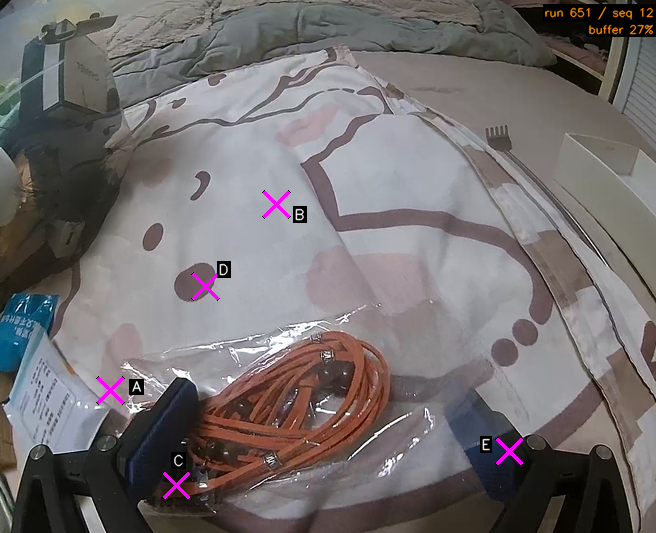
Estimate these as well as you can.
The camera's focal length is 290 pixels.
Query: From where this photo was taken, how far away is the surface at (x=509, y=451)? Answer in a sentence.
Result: It's about 5.2 cm away.
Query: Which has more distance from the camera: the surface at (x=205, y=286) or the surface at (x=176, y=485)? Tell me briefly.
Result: Farther: the surface at (x=205, y=286)
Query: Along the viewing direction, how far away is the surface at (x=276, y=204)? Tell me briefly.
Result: About 14.9 cm.
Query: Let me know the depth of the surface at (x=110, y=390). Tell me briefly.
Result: Approximately 8.9 cm.
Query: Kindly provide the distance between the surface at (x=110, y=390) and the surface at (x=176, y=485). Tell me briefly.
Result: ~5.4 cm
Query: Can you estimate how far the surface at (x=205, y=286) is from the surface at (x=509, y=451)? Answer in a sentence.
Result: It comes to 12.9 cm.
